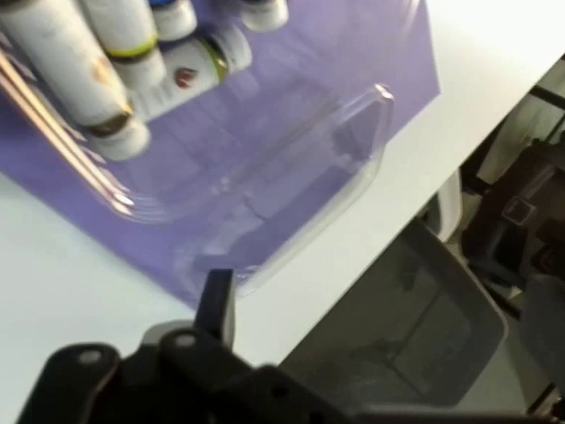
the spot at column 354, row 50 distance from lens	346 millimeters
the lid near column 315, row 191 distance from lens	408 millimeters
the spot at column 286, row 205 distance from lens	395 millimeters
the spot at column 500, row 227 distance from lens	1556 millimeters
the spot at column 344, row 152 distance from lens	403 millimeters
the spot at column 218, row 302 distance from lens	133 millimeters
